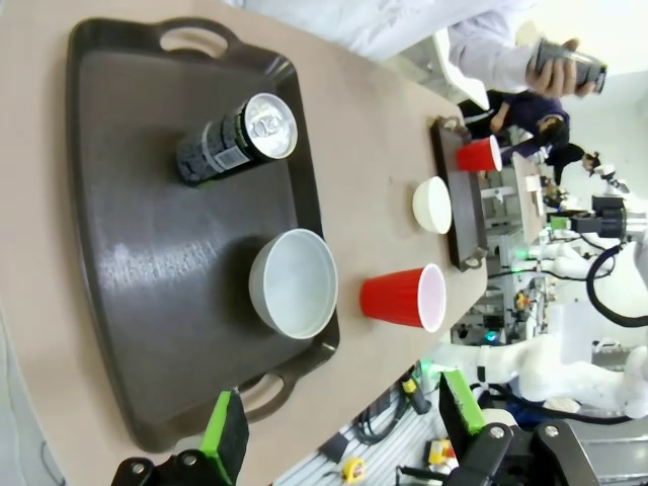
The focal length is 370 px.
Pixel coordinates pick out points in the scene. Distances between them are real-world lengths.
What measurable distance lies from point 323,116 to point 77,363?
45.7 cm

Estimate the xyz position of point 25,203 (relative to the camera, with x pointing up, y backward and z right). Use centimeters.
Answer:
(3.7, -22.1, -22.6)

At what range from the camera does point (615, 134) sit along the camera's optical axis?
9.291 ft

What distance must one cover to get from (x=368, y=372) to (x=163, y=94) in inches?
19.05

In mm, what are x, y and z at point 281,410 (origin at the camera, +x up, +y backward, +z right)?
(-198, -426, -42)

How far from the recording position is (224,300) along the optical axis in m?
0.379

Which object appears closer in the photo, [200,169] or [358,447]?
[200,169]

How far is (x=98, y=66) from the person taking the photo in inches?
10.48

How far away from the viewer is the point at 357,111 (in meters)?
0.614

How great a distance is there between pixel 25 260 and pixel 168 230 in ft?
0.465

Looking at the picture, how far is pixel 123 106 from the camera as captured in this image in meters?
0.291

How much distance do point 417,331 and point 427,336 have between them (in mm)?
52

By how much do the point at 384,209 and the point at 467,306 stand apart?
45.8 centimetres

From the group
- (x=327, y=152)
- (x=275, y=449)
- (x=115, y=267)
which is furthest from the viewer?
(x=327, y=152)

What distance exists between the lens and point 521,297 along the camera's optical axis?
8.739ft

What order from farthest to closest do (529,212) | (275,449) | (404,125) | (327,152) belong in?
(529,212), (404,125), (327,152), (275,449)

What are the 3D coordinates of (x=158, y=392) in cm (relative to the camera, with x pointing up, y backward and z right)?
(-13.5, -31.1, -15.1)

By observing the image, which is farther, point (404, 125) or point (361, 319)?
point (404, 125)

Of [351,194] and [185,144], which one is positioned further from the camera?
[351,194]

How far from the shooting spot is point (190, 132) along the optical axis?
1.155ft

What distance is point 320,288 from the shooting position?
43.6 centimetres

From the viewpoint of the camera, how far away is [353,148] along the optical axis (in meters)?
0.589

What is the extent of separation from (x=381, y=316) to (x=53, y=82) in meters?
0.495
